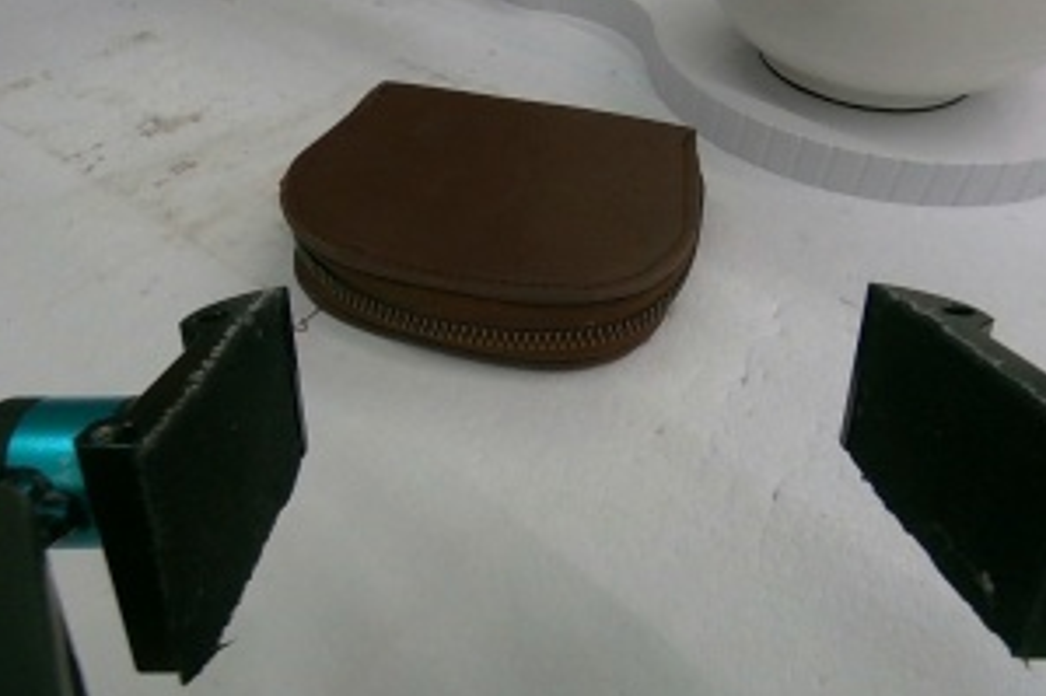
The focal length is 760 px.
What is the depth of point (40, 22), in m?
0.320
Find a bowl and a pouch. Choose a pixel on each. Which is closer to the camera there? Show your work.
Bowl: at (893, 33), depth ≈ 20.9 cm
Pouch: at (491, 215), depth ≈ 18.4 cm
Depths: 18.4 < 20.9
Closer: pouch
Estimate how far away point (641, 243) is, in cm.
17.6
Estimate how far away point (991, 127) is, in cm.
23.9
